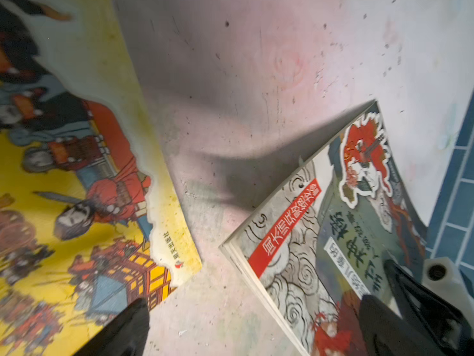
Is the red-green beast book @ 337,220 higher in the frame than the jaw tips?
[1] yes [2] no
1

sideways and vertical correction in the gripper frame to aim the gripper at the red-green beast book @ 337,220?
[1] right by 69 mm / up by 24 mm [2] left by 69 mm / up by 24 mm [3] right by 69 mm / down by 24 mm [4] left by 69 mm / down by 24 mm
3

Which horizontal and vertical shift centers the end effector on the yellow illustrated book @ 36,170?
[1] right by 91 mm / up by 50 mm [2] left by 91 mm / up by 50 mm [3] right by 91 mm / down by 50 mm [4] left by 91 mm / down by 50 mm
2

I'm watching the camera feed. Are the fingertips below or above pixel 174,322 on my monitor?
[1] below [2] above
2

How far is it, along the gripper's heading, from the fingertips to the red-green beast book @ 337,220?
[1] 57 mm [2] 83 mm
2

